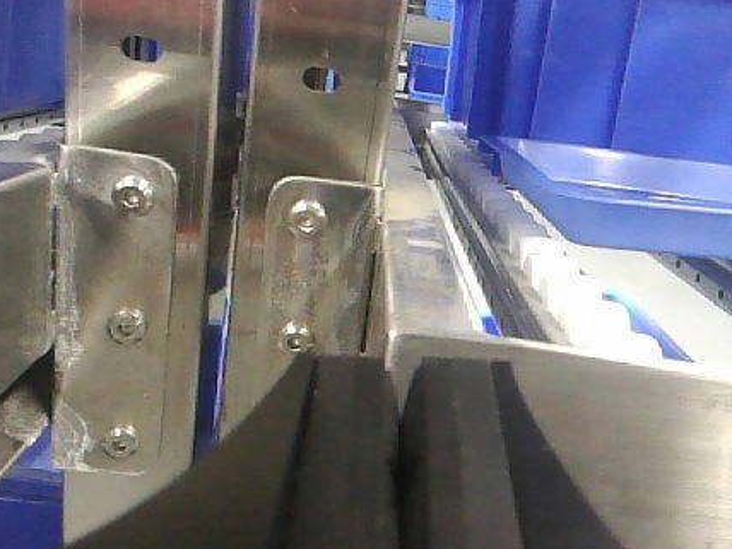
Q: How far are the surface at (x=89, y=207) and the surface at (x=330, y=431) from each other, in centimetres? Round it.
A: Somewhere around 21 centimetres.
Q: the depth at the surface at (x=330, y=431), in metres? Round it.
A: That's 0.09 metres.
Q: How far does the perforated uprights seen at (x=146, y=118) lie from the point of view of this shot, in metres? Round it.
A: Close to 0.26 metres.
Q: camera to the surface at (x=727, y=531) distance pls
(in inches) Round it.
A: 7 inches.
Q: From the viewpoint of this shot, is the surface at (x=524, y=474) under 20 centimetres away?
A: yes
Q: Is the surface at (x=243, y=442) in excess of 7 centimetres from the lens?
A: yes
